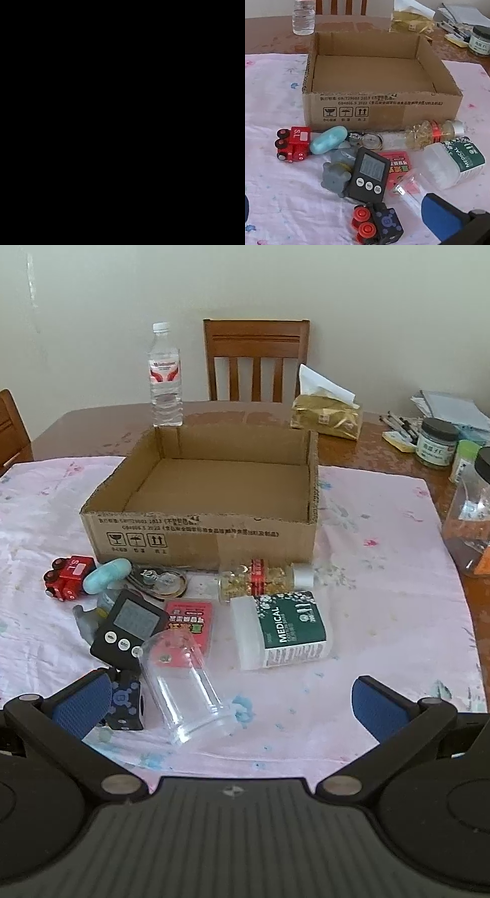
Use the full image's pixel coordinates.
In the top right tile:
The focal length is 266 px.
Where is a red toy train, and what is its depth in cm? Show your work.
Position in the image: (294, 144)
Edges: (292, 162), (293, 126)
Apparent size = sqrt((293 - 292)^2 + (162 - 126)^2) = 36 px
Physical size: about 5.3 cm
Distance = focal length * physical size / apparent size = 266 * 5.3 / 36 = 39.2 cm
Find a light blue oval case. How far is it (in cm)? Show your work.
Position in the image: (329, 139)
Edges: (310, 151), (347, 130)
Apparent size = sqrt((347 - 310)^2 + (151 - 130)^2) = 43 px
Physical size: about 5.9 cm
Distance = focal length * physical size / apparent size = 266 * 5.9 / 43 = 36.5 cm
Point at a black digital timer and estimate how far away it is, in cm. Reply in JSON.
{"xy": [369, 176], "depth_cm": 33.1}
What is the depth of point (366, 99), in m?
0.380
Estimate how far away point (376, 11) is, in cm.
142.2
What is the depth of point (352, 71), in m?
0.538
